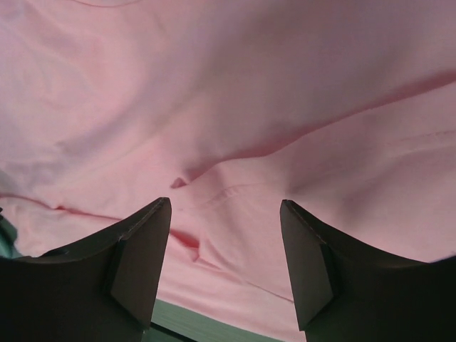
The approach-axis offset between the TCP and the pink cloth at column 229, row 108 is 4 centimetres.
